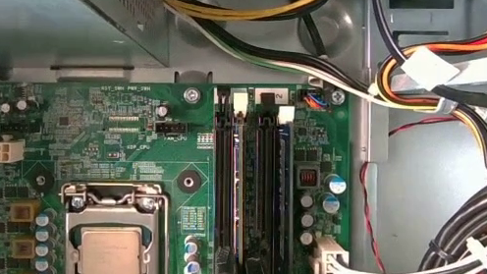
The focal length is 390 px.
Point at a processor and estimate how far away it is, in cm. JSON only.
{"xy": [111, 257], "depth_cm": 19.0}
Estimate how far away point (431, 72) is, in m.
0.125
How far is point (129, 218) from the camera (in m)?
0.191
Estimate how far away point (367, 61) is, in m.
0.201
